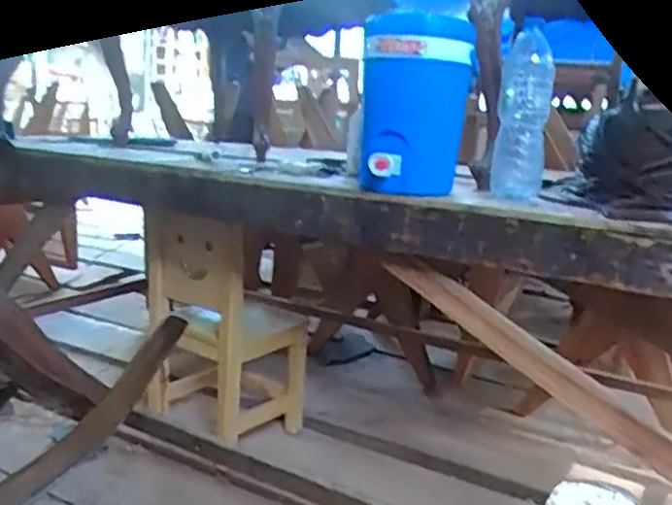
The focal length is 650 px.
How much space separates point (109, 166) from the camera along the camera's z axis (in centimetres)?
136.1

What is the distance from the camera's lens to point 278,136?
2.381 meters

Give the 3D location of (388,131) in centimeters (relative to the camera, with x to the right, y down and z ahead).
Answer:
(8.6, -19.7, 106.7)

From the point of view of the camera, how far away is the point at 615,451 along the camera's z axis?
6.193 feet

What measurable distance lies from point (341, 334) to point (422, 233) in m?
1.372

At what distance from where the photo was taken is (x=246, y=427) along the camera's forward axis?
1654 millimetres

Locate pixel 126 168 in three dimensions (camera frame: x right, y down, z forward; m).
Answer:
(-0.436, -0.175, 1.362)

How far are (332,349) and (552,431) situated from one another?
2.560 feet

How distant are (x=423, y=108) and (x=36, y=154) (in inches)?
34.19

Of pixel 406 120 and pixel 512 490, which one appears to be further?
pixel 512 490

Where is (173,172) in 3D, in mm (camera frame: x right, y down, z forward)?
(-345, -170, 1385)

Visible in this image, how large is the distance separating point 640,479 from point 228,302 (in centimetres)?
108.3

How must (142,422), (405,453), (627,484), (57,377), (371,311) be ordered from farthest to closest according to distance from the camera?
1. (371,311)
2. (405,453)
3. (627,484)
4. (142,422)
5. (57,377)

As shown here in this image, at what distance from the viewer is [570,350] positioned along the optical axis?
1893 mm

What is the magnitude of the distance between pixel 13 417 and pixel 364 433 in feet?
3.093

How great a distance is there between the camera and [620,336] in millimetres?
1763

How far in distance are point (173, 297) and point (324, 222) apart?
0.808 m

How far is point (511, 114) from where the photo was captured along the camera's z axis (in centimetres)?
107.9

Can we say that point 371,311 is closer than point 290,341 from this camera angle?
No

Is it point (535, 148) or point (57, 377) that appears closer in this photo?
point (57, 377)

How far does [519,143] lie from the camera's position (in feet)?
3.519

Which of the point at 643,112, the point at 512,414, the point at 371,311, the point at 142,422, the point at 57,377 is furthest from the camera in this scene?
the point at 371,311

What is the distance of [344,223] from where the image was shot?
1.089 metres
